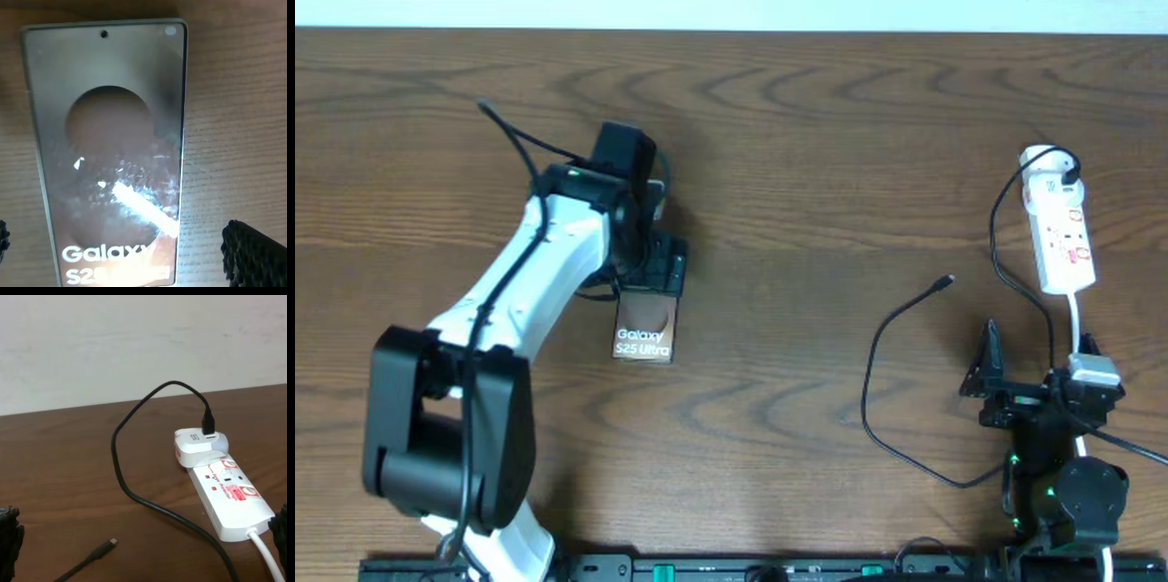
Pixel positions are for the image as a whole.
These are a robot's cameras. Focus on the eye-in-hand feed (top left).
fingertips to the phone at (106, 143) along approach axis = 52 mm
